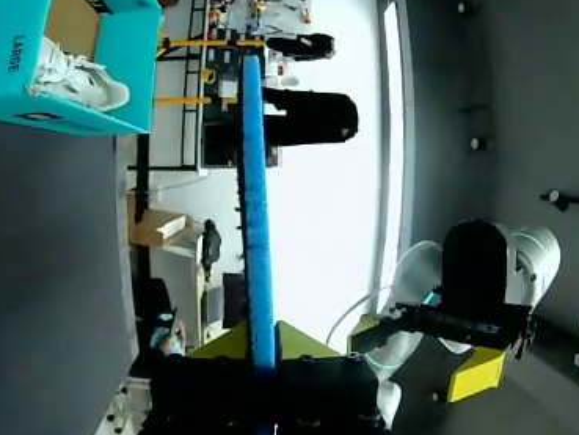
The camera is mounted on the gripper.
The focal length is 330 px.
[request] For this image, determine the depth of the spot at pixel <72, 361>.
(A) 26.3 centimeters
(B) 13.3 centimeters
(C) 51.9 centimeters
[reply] (C)
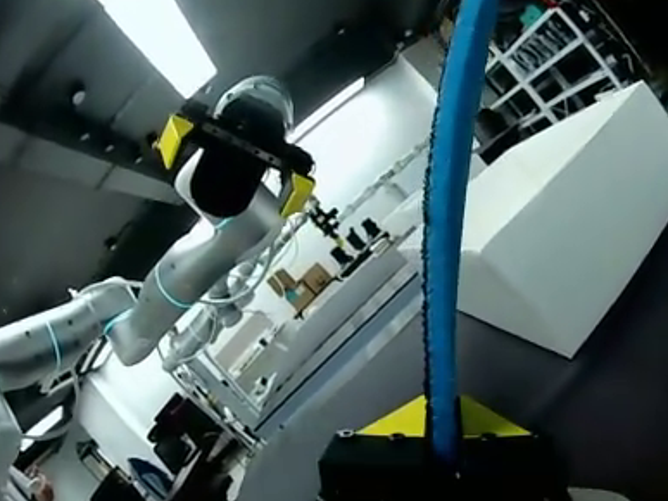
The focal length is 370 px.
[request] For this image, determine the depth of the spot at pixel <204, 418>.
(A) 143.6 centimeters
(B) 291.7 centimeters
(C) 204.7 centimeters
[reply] (C)
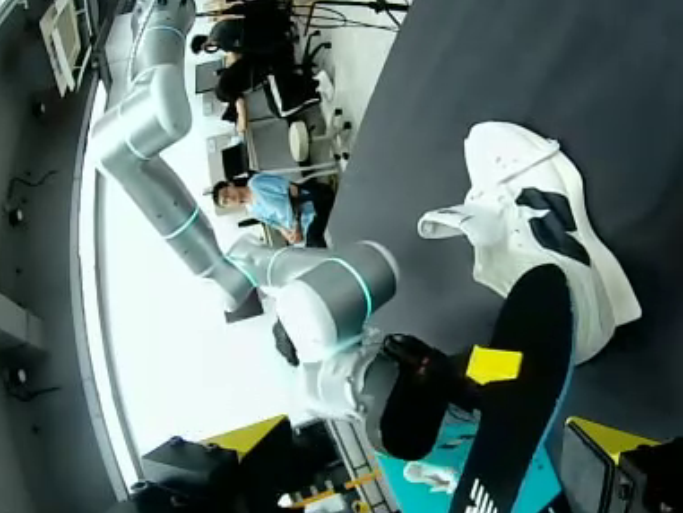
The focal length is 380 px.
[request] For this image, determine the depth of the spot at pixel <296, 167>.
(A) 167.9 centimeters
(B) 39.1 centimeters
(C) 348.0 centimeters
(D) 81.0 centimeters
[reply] (C)
